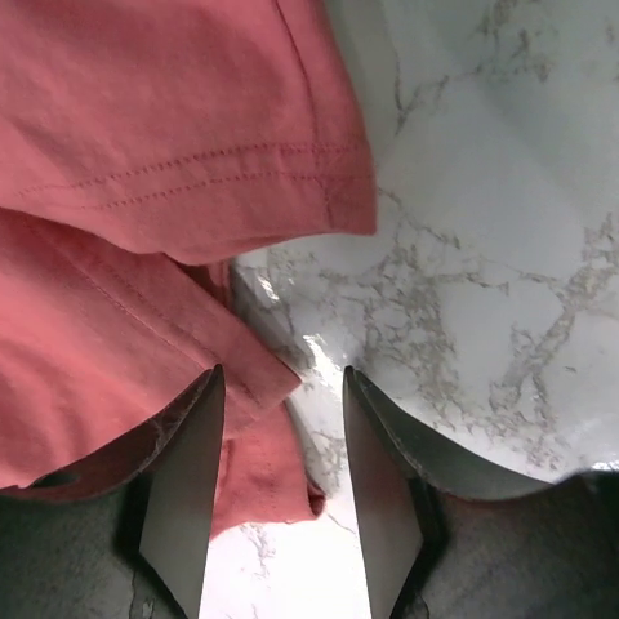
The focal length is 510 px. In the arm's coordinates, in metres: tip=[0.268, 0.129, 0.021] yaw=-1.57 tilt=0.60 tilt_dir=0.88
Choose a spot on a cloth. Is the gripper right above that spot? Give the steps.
Cloth: pixel (78, 151)
Spot straight below the gripper: (288, 374)
Offset right in the picture ≈ -0.039 m
Offset up in the picture ≈ 0.067 m
Picture right, in the arm's axes = (cos(yaw), sin(yaw)) = (cos(-1.57), sin(-1.57)) = (0.001, -1.000)
Picture up, in the arm's axes = (-sin(yaw), cos(yaw)) = (1.000, 0.001)
Move = offset right * picture right + offset up * picture up = -0.039 * (0.001, -1.000) + 0.067 * (1.000, 0.001) = (0.067, 0.039) m
Target = tip + move = (0.268, 0.129) + (0.067, 0.039) = (0.335, 0.168) m
Length of the move = sqrt(0.067^2 + 0.039^2) = 0.078 m
Lined up (within 0.02 m)? 0.078 >= 0.02, so no
